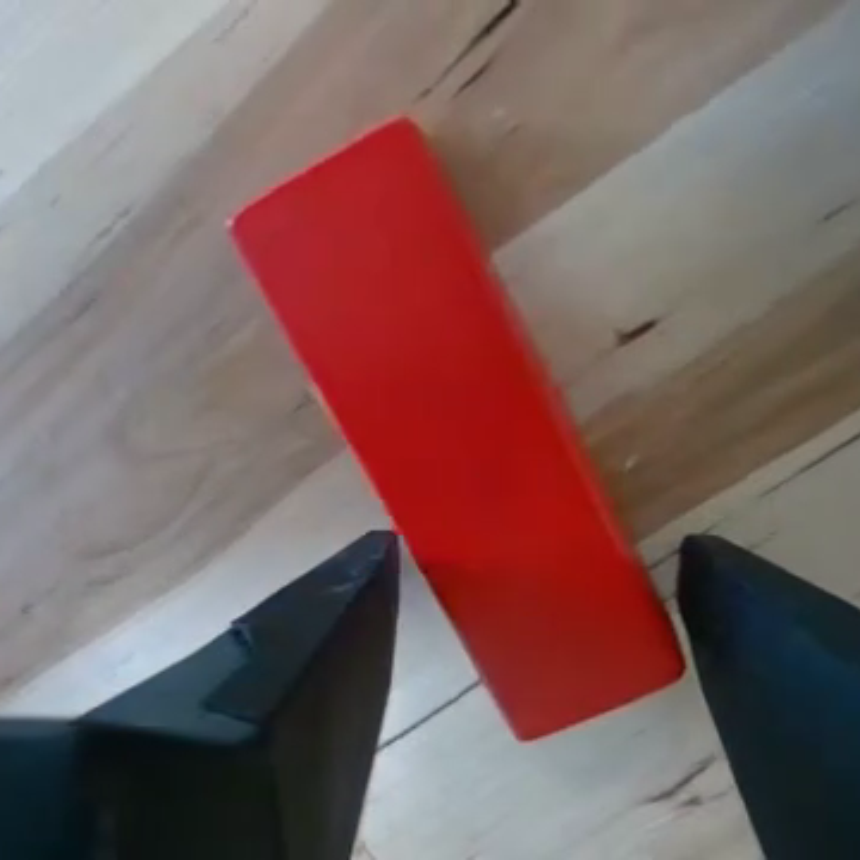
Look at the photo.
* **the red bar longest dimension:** 0.07 m
